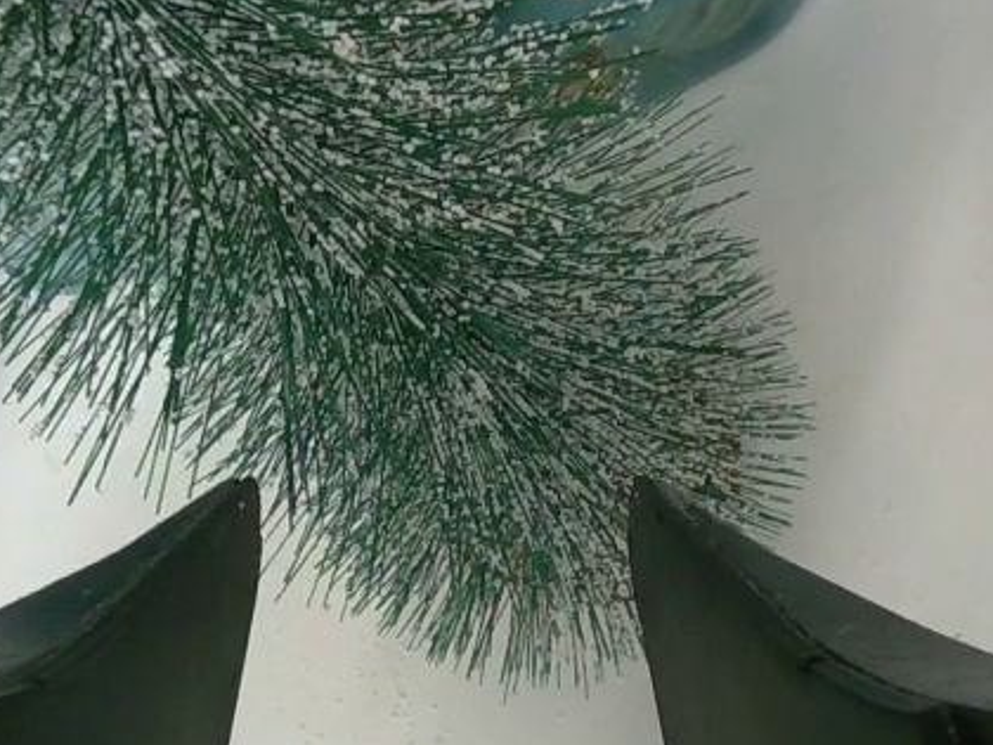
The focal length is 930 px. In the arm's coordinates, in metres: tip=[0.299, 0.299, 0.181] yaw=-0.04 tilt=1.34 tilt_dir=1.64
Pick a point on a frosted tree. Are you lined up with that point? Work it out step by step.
Frosted tree: pixel (282, 190)
Going straight down, the gripper lands at: (665, 652)
Error right in the picture ≈ -0.008 m
Error up in the picture ≈ 0.038 m
Picture right, in the arm's axes = (cos(yaw), sin(yaw)) = (cos(-0.04), sin(-0.04)) = (0.999, -0.040)
Picture up, in the arm's axes = (-sin(yaw), cos(yaw)) = (0.040, 0.999)
Move = error right × picture right + error up × picture up = -0.008 × (0.999, -0.040) + 0.038 × (0.040, 0.999) = (-0.006, 0.038) m
New position = tip + move = (0.299, 0.299) + (-0.006, 0.038) = (0.293, 0.337) m
Length of the move = √((-0.006)² + 0.038²) = 0.038 m
Lined up (within 0.02 m)? 0.038 ≥ 0.02, so no
